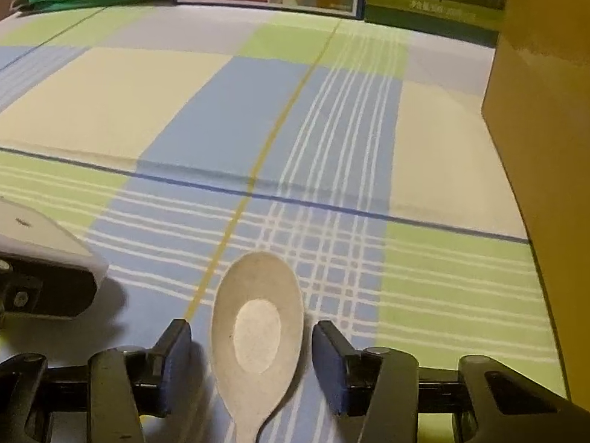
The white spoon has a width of 3 cm.
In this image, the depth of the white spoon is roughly 15 cm.
